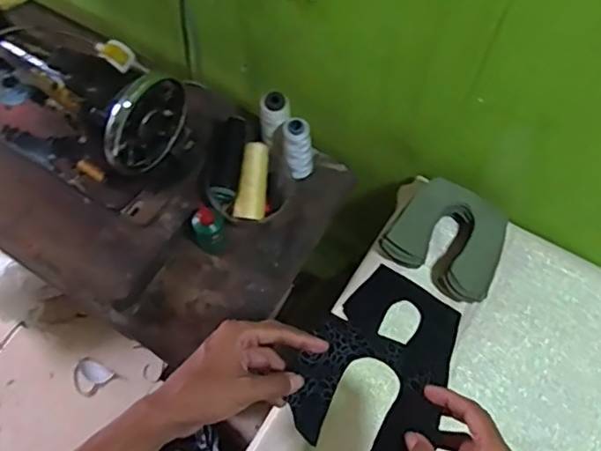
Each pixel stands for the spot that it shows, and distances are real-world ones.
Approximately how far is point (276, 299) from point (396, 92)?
0.33 metres

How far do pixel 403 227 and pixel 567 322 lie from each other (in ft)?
0.86

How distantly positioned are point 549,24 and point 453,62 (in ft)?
0.41

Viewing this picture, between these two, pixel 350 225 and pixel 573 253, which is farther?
pixel 350 225

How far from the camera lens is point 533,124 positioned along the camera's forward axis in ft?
2.22

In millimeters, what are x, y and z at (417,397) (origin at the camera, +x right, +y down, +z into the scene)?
(104, 154, 519)

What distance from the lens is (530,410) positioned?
0.75 m

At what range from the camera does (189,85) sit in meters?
0.92

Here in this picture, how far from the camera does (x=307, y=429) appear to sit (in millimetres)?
519

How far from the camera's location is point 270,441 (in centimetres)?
73.1

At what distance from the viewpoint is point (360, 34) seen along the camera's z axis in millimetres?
732

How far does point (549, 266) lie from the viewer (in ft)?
2.73

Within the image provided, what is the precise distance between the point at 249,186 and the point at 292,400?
0.37 metres

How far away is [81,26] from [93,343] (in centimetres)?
83.1

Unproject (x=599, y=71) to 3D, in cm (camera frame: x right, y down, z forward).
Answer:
(29.3, -15.1, 56.9)

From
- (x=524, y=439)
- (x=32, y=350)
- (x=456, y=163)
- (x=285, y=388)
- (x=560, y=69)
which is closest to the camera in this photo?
(x=285, y=388)

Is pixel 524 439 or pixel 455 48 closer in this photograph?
pixel 455 48

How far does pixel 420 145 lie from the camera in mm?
843

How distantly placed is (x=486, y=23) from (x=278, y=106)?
31.6 centimetres

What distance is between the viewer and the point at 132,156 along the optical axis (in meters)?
0.76

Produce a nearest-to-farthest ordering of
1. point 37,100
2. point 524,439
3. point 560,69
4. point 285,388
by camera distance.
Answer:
point 285,388, point 560,69, point 524,439, point 37,100

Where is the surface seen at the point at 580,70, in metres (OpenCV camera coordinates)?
(0.279, -0.155, 0.579)

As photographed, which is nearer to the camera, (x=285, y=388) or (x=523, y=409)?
(x=285, y=388)
